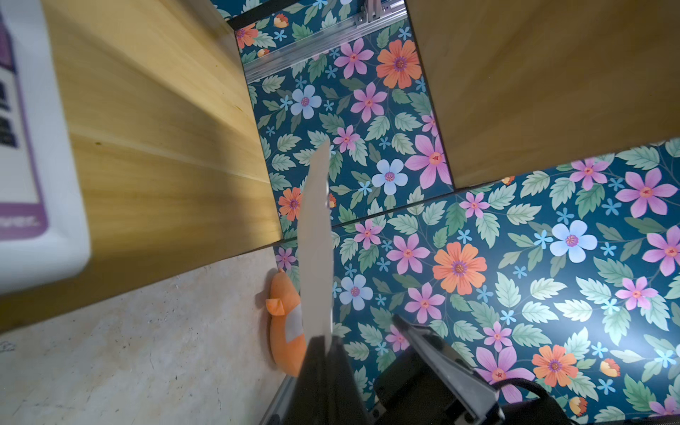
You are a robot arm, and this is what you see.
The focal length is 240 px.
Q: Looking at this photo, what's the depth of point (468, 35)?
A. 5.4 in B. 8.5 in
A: A
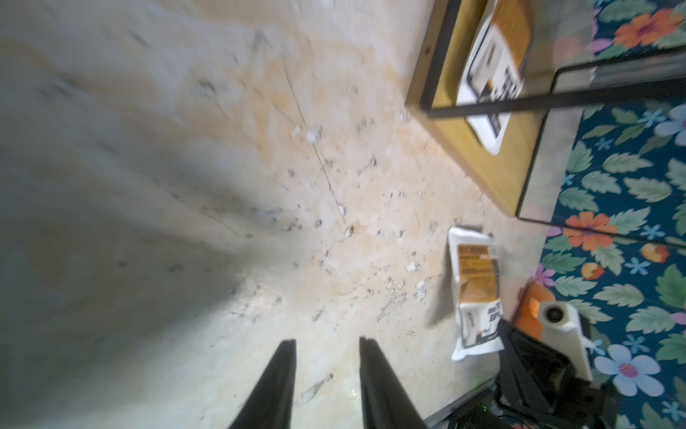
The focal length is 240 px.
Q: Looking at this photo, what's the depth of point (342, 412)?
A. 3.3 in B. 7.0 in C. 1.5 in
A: B
